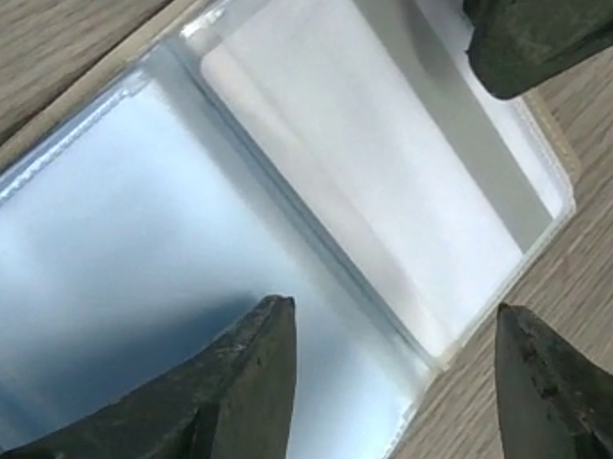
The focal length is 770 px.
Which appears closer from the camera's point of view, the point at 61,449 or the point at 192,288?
the point at 61,449

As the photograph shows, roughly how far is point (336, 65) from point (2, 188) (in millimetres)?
68

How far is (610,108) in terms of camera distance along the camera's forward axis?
0.229 meters

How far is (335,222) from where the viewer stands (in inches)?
6.35

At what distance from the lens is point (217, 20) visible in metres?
0.149

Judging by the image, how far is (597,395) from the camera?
92 millimetres

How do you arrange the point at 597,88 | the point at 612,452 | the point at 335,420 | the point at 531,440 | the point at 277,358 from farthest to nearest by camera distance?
the point at 597,88 > the point at 335,420 > the point at 277,358 > the point at 531,440 > the point at 612,452

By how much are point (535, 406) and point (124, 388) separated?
2.91 inches

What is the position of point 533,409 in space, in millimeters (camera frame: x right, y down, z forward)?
(31, 24, 101)

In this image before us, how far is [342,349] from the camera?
0.163m

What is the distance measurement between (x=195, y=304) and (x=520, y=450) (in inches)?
2.56

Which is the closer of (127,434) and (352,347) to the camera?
(127,434)

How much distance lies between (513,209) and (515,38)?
1.98 inches

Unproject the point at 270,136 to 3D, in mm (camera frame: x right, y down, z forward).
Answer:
(-6, -18, 153)

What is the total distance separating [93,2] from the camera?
146 mm

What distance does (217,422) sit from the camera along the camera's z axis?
9.1 centimetres

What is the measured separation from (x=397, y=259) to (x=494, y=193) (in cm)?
3.1

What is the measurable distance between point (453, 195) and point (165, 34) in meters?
0.072

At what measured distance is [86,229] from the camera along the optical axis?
136 millimetres

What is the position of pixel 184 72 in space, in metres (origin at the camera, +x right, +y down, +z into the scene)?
(-0.022, -0.029, 0.145)

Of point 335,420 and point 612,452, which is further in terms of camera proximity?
point 335,420

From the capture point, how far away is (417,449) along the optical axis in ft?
0.614

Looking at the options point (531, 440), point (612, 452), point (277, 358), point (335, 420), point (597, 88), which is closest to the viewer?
point (612, 452)
